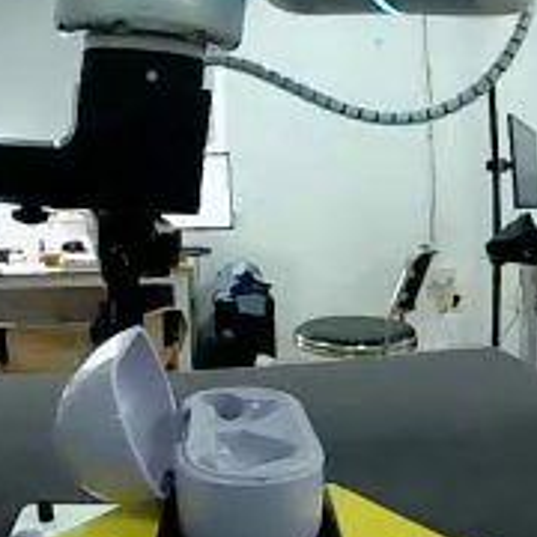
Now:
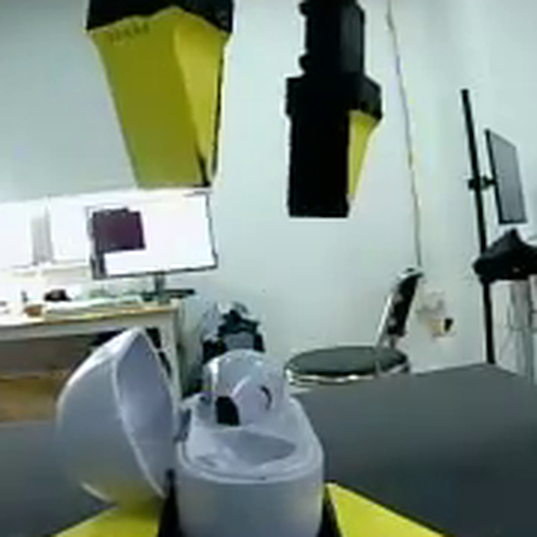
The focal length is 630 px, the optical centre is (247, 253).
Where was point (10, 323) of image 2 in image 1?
[27, 271]
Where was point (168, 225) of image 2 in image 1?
hidden
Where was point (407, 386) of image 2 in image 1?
[413, 368]
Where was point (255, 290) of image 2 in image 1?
[269, 253]
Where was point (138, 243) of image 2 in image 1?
hidden
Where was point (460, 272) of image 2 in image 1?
[473, 251]
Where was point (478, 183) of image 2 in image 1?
[497, 165]
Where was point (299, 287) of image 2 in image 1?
[313, 254]
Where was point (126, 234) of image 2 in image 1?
hidden
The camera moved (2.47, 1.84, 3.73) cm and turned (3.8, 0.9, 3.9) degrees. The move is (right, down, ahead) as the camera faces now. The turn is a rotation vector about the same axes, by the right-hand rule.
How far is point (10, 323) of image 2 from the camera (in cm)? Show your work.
In image 1: (27, 271)
Lens distortion: too large to triangulate
Depth by eye ≈ 216.5 cm
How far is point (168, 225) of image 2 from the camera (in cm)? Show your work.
In image 1: hidden, so can't triangulate
Depth by eye ≈ 258.2 cm
